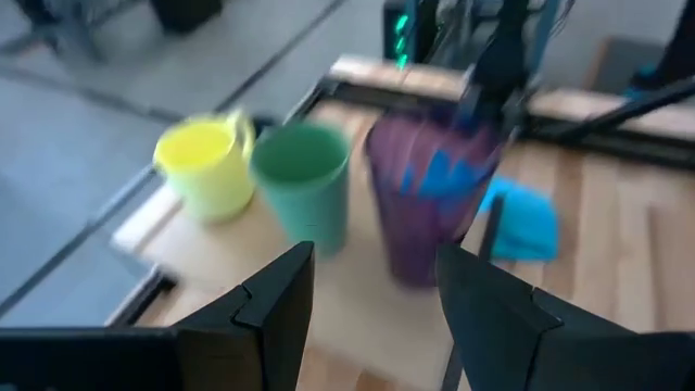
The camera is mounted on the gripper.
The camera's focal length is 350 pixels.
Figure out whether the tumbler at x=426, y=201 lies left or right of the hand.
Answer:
right
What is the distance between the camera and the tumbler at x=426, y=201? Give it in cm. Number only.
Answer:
21.8
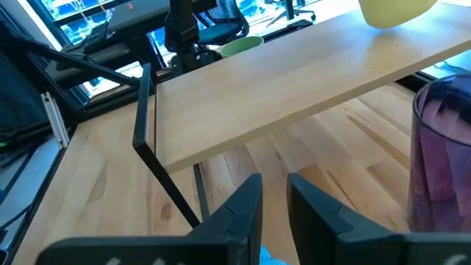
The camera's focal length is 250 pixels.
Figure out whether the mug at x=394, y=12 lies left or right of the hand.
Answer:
right
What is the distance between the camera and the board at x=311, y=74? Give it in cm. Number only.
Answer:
28.3
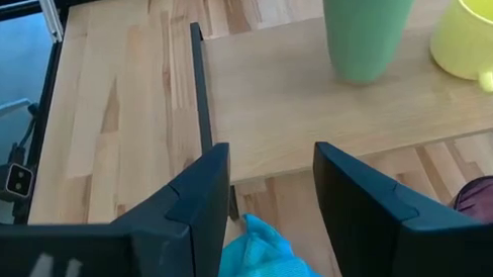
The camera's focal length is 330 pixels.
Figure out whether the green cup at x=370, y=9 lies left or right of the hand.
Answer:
right
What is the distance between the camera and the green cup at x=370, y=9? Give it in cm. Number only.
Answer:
27.3
